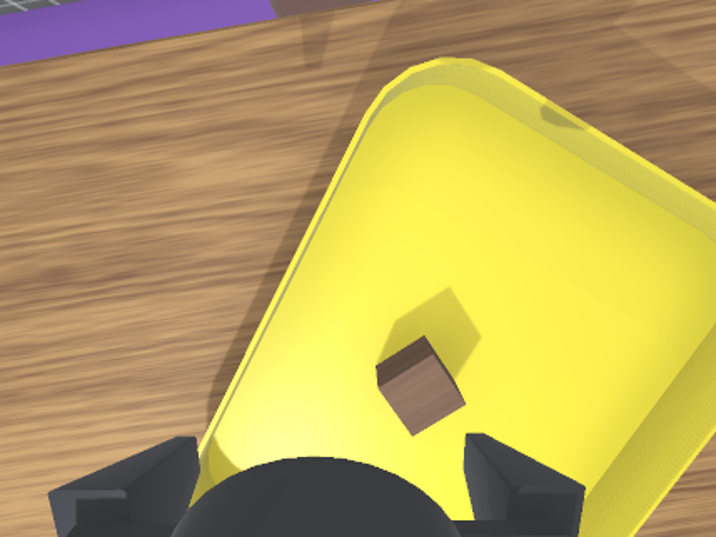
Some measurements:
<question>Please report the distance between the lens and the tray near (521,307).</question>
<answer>I'd estimate 283mm.</answer>
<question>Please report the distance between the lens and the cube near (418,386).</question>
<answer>I'd estimate 255mm.</answer>
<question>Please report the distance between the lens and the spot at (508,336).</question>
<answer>I'd estimate 286mm.</answer>
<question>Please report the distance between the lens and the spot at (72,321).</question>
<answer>I'd estimate 288mm.</answer>
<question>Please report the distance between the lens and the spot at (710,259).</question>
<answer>I'd estimate 279mm.</answer>
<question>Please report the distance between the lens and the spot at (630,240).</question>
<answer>I'd estimate 277mm.</answer>
